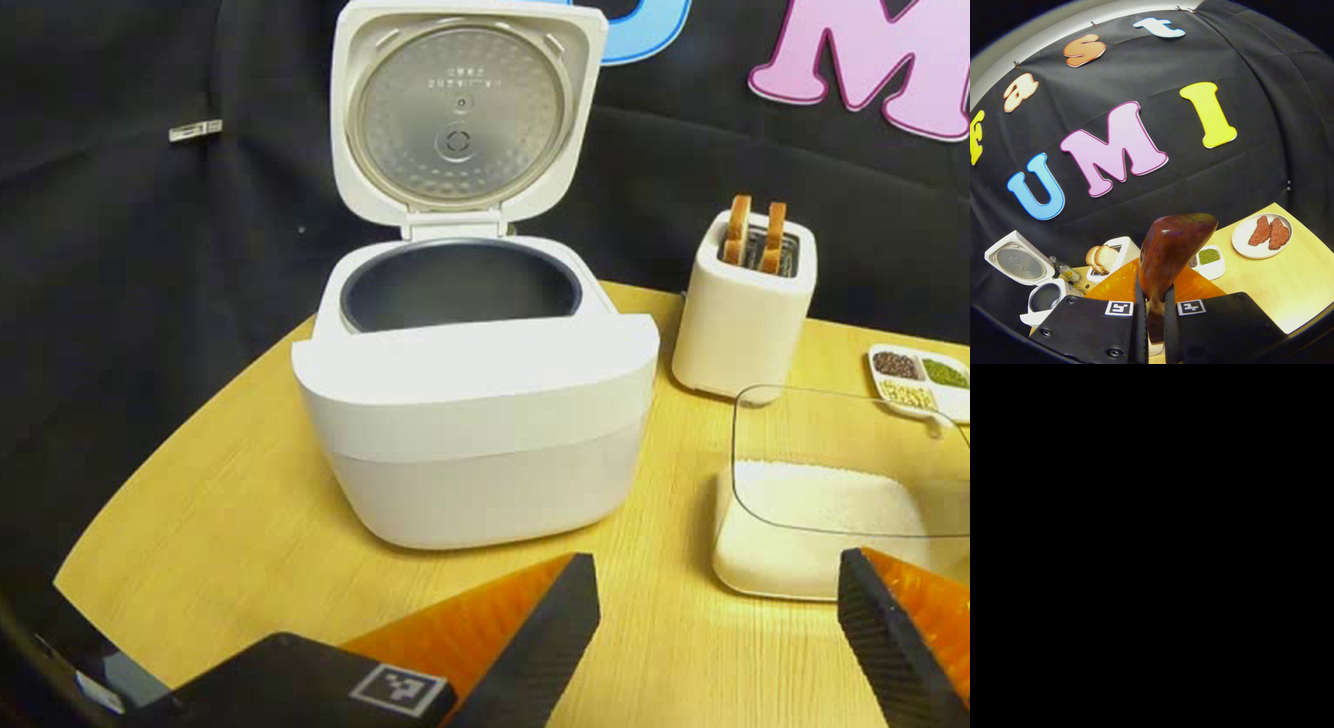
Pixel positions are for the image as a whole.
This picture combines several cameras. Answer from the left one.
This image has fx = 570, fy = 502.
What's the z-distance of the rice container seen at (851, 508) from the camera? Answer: From the viewpoint of this photo, the rice container seen at (851, 508) is 37.8 centimeters away.
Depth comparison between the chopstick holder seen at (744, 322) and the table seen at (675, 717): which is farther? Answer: Of the chopstick holder seen at (744, 322) and the table seen at (675, 717), the camera is farther from the chopstick holder.
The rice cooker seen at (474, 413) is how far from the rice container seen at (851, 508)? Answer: The rice container seen at (851, 508) and the rice cooker seen at (474, 413) are 33.1 centimeters apart.
